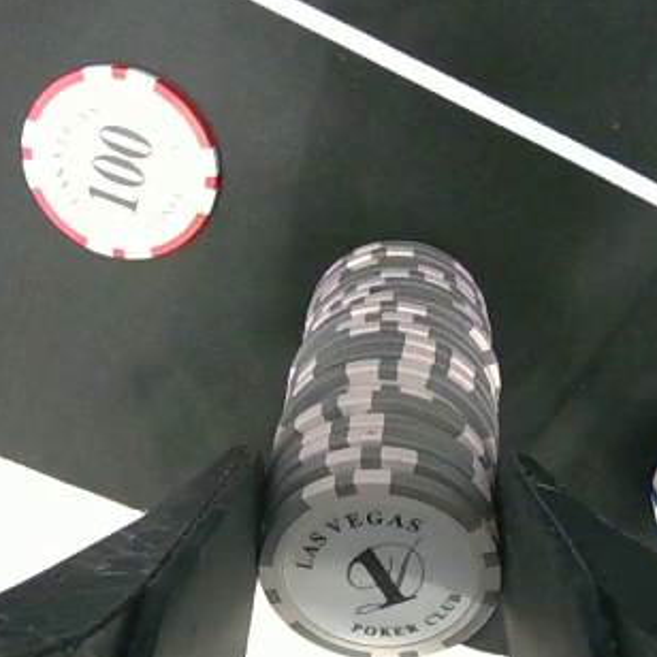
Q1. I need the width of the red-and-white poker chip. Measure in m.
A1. 0.041 m.

